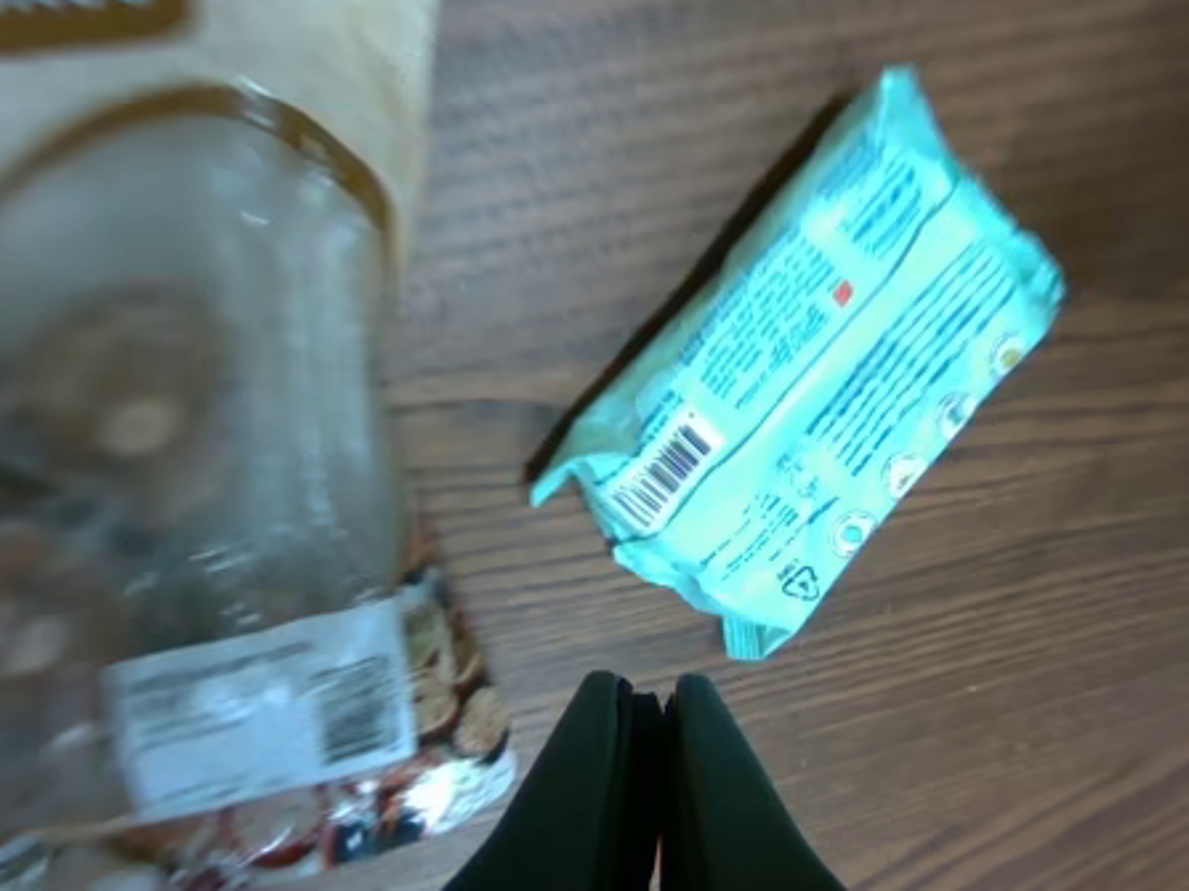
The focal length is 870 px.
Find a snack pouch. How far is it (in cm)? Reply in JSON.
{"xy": [746, 453], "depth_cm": 19.6}
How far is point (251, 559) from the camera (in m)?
0.155
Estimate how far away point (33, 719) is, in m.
0.147
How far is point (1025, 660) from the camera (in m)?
0.269
